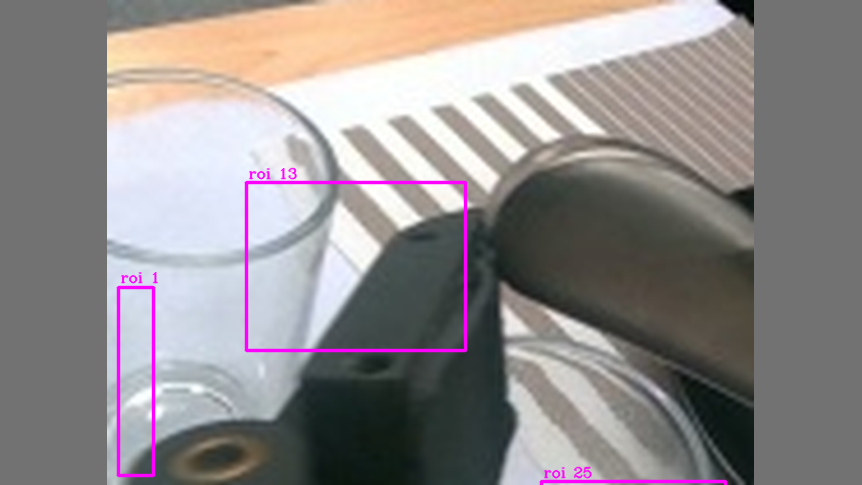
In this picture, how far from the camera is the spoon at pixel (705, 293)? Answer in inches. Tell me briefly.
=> About 4.6 inches.
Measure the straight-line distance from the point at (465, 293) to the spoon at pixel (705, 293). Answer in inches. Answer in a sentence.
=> That's roughly 1.3 inches.
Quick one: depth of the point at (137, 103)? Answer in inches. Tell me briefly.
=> 9.8 inches.
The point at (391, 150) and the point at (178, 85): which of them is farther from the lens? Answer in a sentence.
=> The more distant is the point at (391, 150).
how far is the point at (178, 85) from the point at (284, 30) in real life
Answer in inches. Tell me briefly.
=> About 10.4 inches apart.
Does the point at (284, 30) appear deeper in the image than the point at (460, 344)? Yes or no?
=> yes
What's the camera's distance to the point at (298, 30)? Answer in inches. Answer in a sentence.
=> Its depth is about 20.0 inches.
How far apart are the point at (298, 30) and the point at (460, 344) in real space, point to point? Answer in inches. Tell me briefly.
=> About 17.1 inches apart.
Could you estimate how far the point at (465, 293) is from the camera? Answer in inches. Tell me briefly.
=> Estimated at 3.9 inches.
